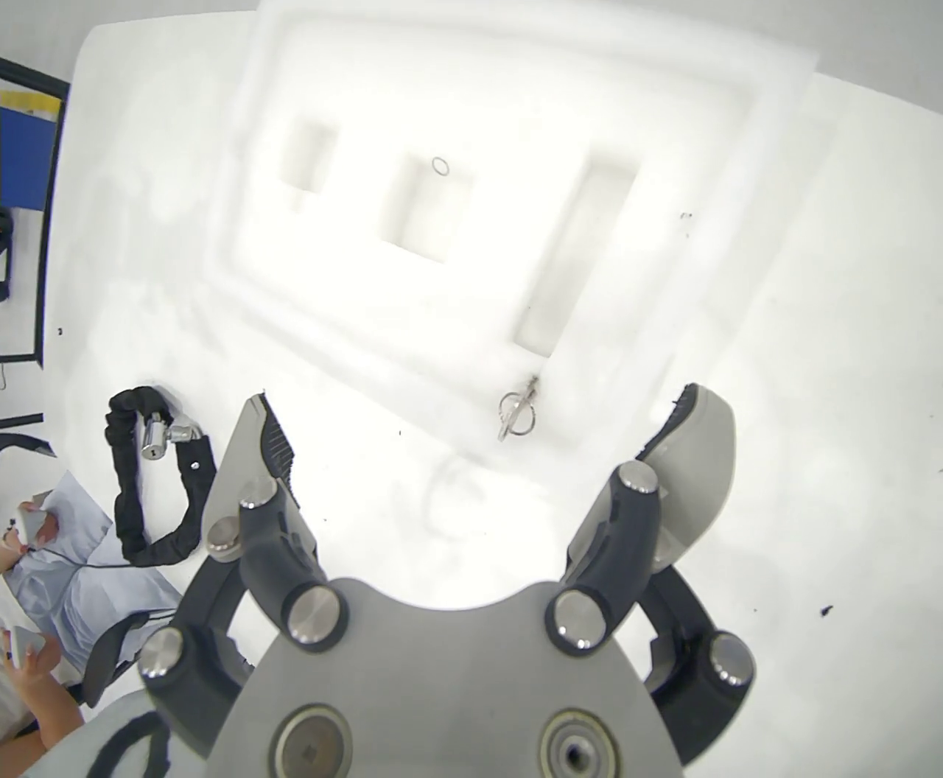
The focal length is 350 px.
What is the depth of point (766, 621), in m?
0.176
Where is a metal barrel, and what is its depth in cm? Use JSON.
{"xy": [154, 435], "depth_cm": 31.1}
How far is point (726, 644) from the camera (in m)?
0.065
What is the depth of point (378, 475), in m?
0.265
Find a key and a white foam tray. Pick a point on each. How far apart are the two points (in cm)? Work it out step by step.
Key: at (517, 416), depth ≈ 18.0 cm
White foam tray: at (684, 96), depth ≈ 14.1 cm
Gap across the image ≈ 15.6 cm
Depth gap = 18.0 − 14.1 = 3.9 cm
Straight-line distance = √(gap across the image² + depth gap²) = √(15.6² + 3.9²) = 16.1 cm
